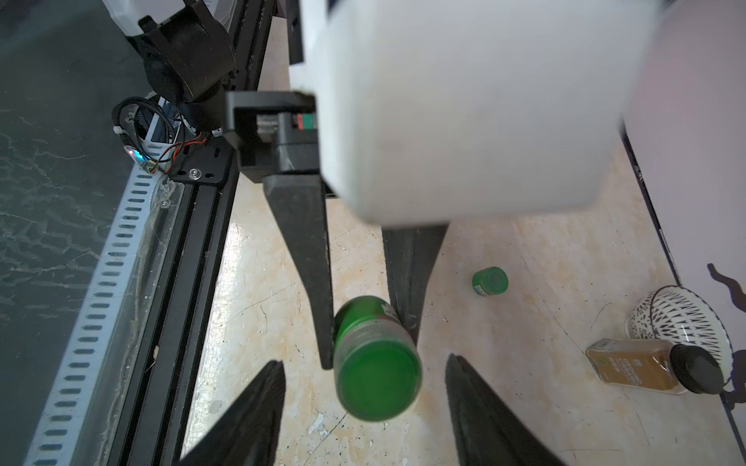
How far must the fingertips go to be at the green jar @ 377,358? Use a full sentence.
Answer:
The Euclidean distance from the gripper fingertips to the green jar @ 377,358 is 0.7 centimeters.
